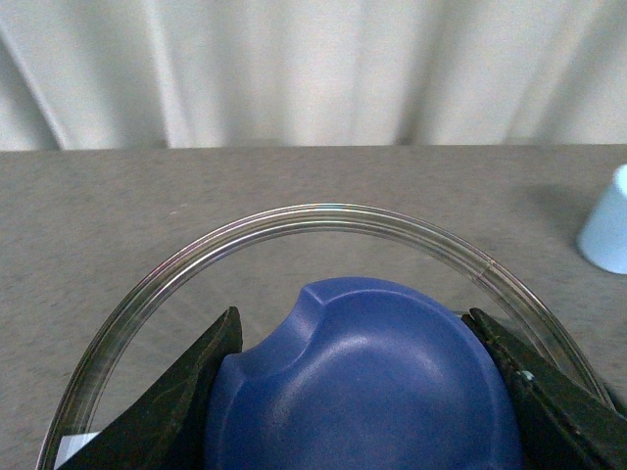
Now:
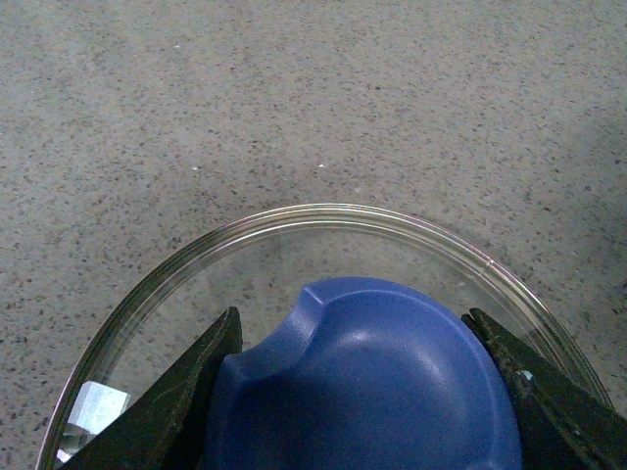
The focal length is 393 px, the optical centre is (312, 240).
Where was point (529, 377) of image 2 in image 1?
on the gripper
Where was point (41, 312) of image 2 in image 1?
out of view
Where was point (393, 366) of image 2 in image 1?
moved
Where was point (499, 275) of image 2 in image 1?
moved
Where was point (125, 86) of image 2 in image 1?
out of view
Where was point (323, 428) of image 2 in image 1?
moved
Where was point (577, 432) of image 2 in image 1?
on the gripper
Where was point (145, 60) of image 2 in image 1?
out of view
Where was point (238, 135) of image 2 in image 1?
[51, 369]
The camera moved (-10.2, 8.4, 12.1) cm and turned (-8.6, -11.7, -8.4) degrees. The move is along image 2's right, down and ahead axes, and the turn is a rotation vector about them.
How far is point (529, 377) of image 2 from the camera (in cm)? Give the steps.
In image 1: it moves with the camera, so can't triangulate
Depth by eye ~ 7.2 cm
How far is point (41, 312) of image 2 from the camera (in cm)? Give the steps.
In image 1: out of view, so can't triangulate
Depth by eye ~ 16.6 cm
